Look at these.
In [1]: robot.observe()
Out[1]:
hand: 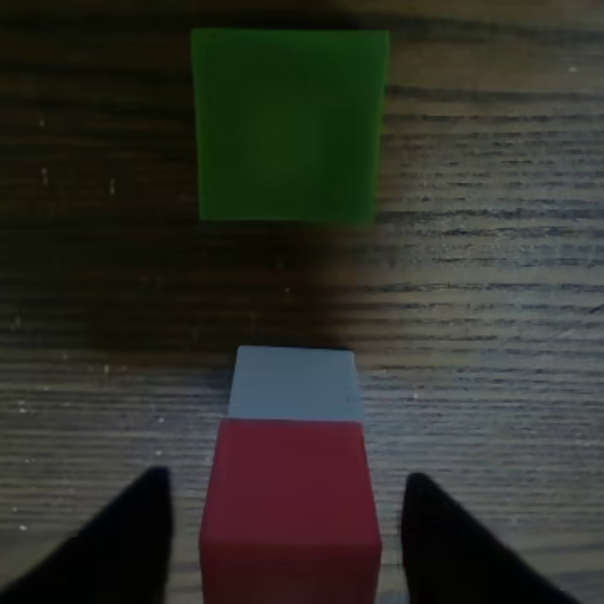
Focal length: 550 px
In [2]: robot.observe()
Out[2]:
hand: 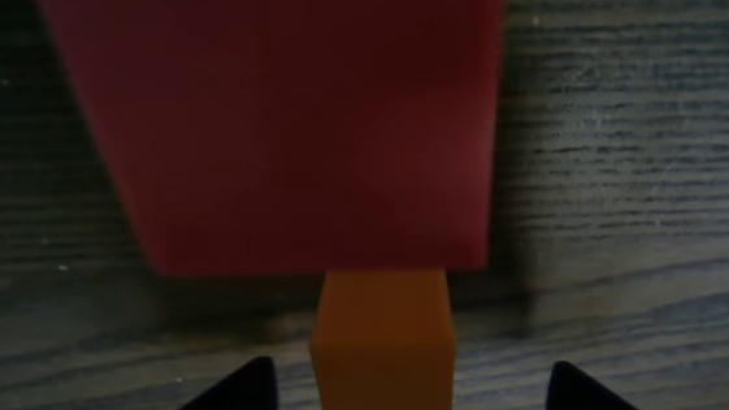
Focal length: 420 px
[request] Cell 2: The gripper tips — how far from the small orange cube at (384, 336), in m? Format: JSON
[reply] {"result_m": 0.031}
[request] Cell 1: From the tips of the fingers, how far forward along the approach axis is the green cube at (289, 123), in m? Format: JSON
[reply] {"result_m": 0.010}
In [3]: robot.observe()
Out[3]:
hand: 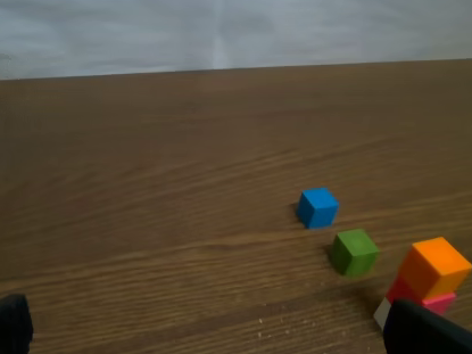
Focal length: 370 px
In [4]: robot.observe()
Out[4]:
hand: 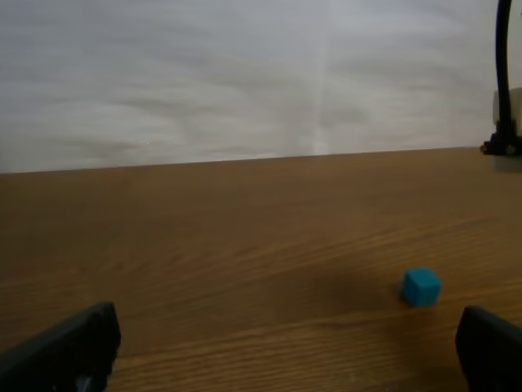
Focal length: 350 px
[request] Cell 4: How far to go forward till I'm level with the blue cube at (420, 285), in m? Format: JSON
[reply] {"result_m": 0.206}
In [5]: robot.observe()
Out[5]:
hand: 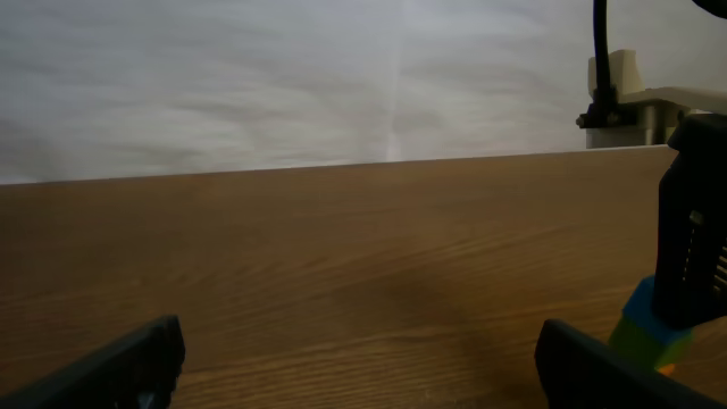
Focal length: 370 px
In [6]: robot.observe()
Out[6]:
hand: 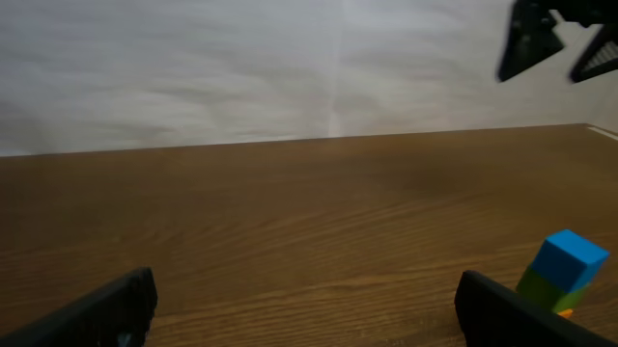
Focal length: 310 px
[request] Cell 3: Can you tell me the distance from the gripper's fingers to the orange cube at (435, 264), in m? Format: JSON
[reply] {"result_m": 0.199}
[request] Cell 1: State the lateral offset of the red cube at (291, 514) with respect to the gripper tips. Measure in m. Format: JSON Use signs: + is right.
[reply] {"right_m": 0.002}
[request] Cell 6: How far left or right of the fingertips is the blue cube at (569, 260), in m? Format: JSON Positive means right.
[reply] {"right_m": 0.171}
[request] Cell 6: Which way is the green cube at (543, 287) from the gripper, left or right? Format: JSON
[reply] {"result": "right"}
